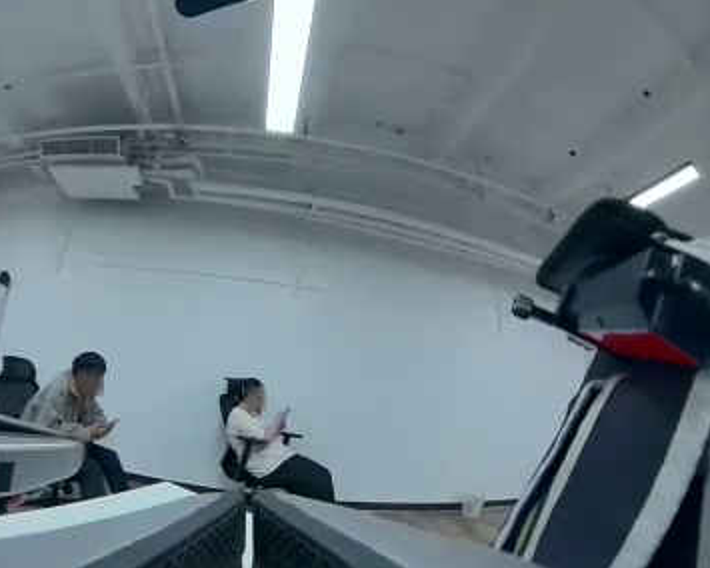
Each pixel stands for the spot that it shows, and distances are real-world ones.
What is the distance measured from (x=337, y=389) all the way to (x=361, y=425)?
429mm

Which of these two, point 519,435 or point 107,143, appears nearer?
point 107,143

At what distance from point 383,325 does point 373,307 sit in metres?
0.215

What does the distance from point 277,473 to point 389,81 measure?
3.537 meters

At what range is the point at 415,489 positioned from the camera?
2.783m

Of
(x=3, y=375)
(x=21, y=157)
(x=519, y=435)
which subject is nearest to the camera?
(x=3, y=375)

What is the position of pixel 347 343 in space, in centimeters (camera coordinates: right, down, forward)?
(-6.6, 58.3, 303.4)

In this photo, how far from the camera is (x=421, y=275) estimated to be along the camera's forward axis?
144.27 inches

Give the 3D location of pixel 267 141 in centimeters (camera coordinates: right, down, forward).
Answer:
(-76.8, -140.9, 277.6)

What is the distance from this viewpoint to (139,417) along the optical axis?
6.583 ft

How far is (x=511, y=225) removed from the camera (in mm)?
4054

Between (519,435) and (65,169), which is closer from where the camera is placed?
(65,169)

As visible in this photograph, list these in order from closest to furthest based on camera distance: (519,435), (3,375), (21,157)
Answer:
(3,375), (21,157), (519,435)

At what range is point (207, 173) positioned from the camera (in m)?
2.723

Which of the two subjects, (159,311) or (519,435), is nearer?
(159,311)

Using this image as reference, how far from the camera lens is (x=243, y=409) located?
213.9 centimetres

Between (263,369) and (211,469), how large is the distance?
1048 millimetres

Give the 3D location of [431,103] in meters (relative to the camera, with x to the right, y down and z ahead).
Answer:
(0.845, -1.816, 3.053)

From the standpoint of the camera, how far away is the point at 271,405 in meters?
2.530

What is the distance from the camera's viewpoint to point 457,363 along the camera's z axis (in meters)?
3.436

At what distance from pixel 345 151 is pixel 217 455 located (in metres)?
3.206

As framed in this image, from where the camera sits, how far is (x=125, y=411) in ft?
6.466

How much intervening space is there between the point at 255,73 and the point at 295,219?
4.964 ft
